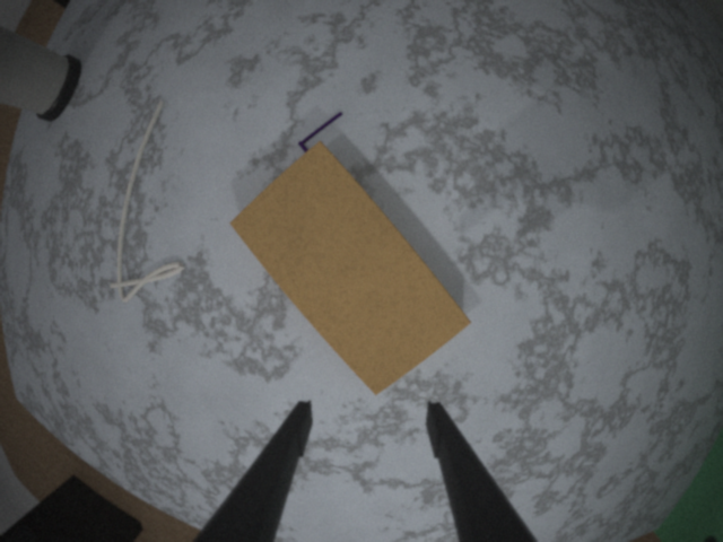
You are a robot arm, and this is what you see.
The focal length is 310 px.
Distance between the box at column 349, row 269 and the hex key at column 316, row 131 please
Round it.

10 cm

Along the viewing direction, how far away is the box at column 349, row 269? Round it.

19 cm

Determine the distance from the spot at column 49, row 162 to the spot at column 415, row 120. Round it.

42 cm

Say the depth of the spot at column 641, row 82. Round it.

18 cm

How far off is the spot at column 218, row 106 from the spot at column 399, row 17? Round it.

16 cm

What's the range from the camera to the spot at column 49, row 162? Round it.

22 cm

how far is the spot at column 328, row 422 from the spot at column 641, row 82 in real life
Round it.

45 cm

